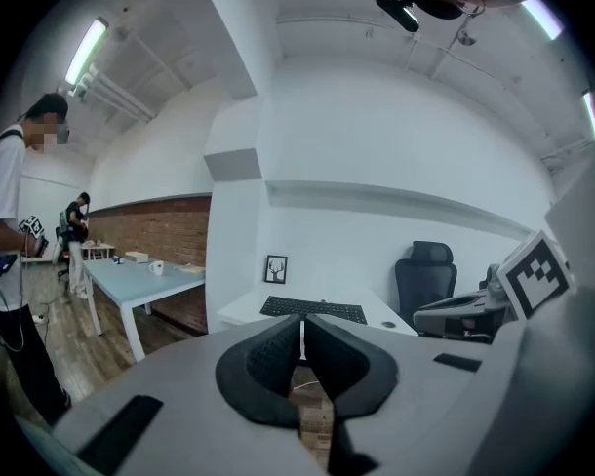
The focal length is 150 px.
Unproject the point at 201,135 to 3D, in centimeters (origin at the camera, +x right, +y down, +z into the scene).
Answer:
(-93.9, -100.6, 113.2)

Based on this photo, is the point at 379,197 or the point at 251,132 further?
the point at 379,197

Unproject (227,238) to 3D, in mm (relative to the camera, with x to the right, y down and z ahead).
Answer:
(-477, 2, 959)

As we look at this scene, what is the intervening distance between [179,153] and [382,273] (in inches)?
84.68

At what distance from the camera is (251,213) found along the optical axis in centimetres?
94.3

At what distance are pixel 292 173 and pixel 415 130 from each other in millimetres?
1076

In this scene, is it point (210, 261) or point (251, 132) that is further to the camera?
point (210, 261)

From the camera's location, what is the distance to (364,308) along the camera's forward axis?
673 millimetres

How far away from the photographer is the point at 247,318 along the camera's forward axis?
0.517 metres

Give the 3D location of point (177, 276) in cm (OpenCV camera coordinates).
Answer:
(-89.6, 28.0, 90.5)

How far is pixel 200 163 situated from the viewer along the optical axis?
1107 mm

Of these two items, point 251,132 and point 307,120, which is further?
point 307,120

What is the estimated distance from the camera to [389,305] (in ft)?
3.158

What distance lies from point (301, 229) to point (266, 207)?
304 mm

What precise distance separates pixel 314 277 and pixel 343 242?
0.334 m

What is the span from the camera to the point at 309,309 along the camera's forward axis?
0.596 m

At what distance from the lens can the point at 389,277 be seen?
977 mm

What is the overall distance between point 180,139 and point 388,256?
2.262m

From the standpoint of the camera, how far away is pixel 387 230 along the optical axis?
998mm

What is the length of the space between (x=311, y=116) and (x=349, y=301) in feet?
4.342

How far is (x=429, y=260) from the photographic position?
33.09 inches
